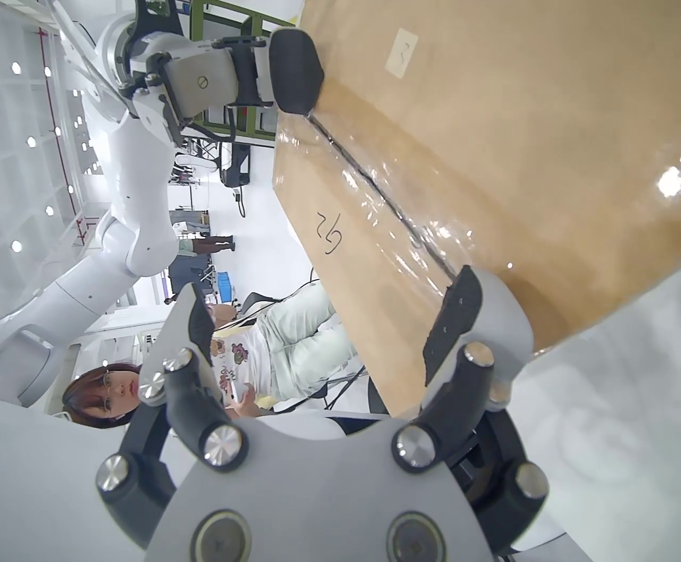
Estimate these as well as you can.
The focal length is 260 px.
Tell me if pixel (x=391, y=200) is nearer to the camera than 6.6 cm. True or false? False.
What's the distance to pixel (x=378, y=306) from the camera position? 18.4 cm.
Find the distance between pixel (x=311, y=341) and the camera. 95.2 cm.
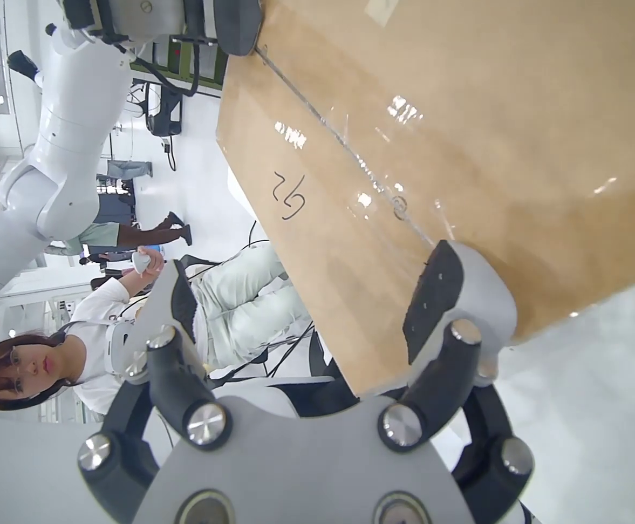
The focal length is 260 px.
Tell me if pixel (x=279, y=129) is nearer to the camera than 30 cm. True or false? True.
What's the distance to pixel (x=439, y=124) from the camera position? 10.2 cm.
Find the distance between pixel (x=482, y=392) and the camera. 7.7 cm.
